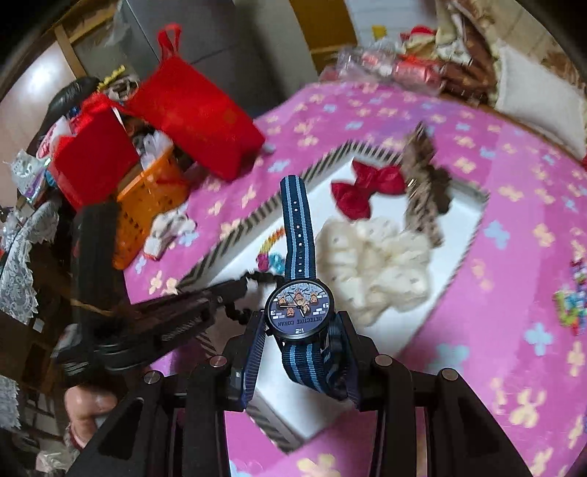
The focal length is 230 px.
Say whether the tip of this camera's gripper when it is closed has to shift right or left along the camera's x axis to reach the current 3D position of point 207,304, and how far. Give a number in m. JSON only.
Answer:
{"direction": "left", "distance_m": 0.056}

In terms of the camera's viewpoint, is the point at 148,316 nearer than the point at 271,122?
Yes

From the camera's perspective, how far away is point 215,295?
0.18m

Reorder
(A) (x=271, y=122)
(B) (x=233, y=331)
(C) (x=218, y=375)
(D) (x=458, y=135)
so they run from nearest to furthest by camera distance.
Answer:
(C) (x=218, y=375) < (B) (x=233, y=331) < (D) (x=458, y=135) < (A) (x=271, y=122)

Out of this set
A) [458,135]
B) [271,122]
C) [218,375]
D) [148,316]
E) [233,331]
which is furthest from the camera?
[271,122]

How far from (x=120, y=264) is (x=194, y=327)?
0.40m

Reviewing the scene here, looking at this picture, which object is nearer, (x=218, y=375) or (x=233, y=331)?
(x=218, y=375)

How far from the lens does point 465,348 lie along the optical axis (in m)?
0.15

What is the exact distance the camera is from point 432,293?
186 mm

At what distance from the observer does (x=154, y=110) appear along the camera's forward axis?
0.24 meters

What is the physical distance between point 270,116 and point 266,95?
0.85 metres

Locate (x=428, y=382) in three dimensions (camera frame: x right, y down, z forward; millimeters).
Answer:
(49, 44, 63)

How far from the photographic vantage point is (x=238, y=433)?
16.6 cm

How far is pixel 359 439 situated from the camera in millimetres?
138

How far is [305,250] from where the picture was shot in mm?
150

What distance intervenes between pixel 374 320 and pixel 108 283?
0.664 ft

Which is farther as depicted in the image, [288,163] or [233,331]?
[288,163]

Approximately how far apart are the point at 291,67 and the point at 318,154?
133.5 centimetres

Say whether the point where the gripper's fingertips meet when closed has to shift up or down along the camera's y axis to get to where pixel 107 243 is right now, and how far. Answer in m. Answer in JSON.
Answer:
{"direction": "up", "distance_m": 0.046}

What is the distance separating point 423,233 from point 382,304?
0.282 ft

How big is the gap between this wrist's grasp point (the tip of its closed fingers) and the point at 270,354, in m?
0.10

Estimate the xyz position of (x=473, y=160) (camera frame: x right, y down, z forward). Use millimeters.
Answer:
(297, -168, 262)

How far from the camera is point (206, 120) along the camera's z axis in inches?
11.73

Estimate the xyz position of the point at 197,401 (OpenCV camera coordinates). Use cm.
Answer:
(-3.0, 4.3, 5.5)

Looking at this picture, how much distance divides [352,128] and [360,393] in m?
0.48

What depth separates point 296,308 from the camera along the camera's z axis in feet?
0.38

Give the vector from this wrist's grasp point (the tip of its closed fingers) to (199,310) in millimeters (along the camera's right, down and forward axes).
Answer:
(-59, -6, -5)
